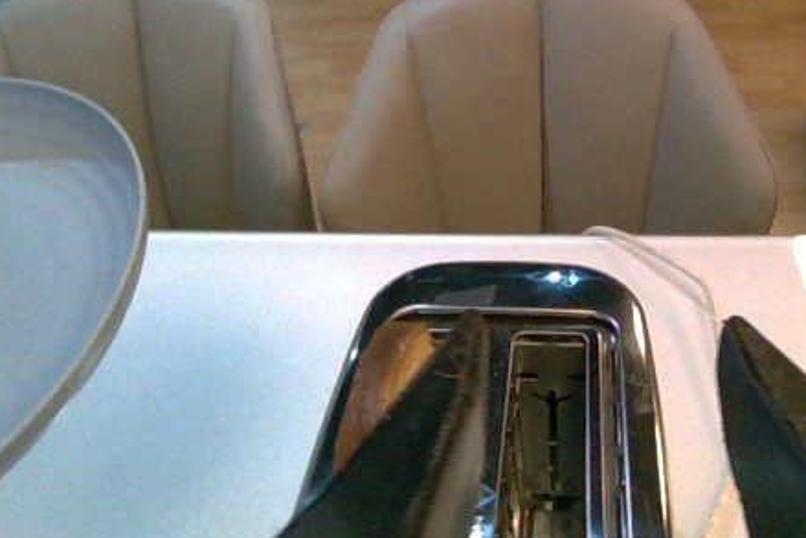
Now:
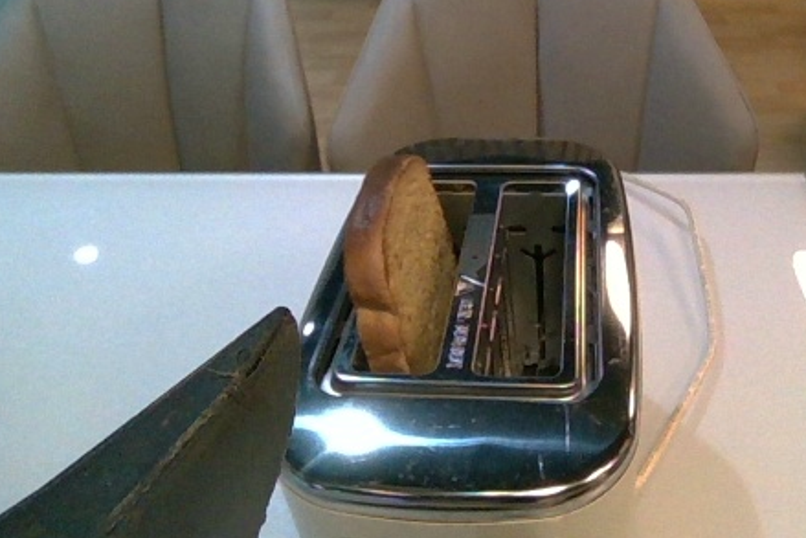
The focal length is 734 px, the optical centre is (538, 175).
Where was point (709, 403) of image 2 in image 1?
[733, 531]
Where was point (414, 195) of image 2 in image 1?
hidden
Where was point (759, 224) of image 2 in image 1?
[781, 301]
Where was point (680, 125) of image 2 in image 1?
[694, 172]
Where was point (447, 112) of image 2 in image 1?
[446, 154]
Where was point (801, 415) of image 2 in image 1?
out of view
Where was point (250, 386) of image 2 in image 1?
on the gripper
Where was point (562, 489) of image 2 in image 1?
out of view
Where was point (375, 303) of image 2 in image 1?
out of view
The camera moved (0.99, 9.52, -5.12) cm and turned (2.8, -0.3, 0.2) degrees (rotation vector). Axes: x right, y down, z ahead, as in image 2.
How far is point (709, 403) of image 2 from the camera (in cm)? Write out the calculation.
In image 1: (733, 531)
Lens distortion: small
With the camera's turn undone = (733, 531) rotated by (-2.8, 0.3, -0.2) degrees = (743, 576)
Disparity in y = 576 − 403 = 173 px
Pixels from centre = 576 − 175 = 401 px
Depth = (focal length × move down − pixels from centre × move ahead) / disparity = (734 × 9.52 − 401 × (-5.12)) / 173 = (6987.68 − (-2053.12)) / 173 = 9040.8 / 173 = 52.3 cm
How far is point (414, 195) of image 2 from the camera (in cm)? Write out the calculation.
In image 1: hidden, so can't triangulate
Depth ≈ 35.3 cm
